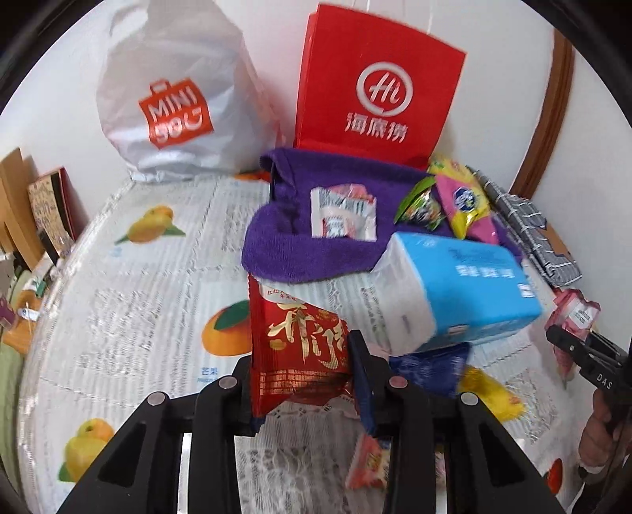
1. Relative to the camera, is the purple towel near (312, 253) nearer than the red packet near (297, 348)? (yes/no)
no
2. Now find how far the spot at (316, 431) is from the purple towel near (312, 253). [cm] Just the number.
12.7
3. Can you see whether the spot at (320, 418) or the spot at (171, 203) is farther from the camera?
spot at (171, 203)
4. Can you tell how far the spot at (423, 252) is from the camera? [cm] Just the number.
16.1
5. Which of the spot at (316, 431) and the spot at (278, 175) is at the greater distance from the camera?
spot at (278, 175)
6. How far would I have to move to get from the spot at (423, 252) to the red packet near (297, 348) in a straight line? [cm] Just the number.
12.1
